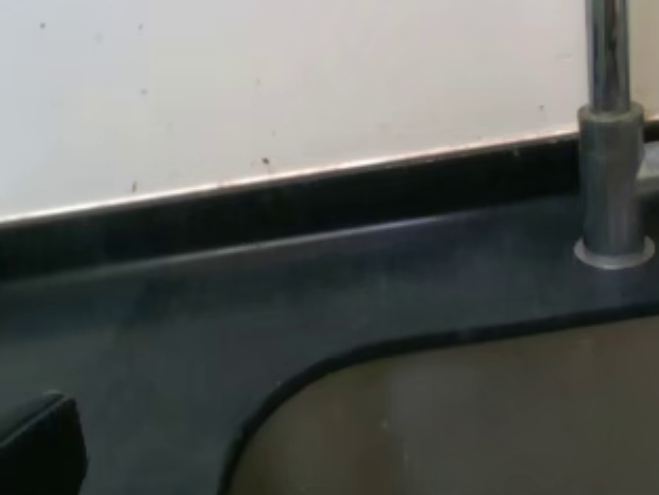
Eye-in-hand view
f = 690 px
The 3D distance between the spot at pixel <24, 159> and the tap at <601, 51> comes to forty centimetres.
The 3D distance between the spot at pixel <171, 413> and the spot at pixel <49, 262> comes to twenty-two centimetres.
The 3D distance between the spot at pixel <70, 222> and the spot at pixel <15, 401> comes to fifteen centimetres.
The 3D distance between the spot at pixel <272, 152> and the spot at pixel <53, 304> comes to nineteen centimetres.
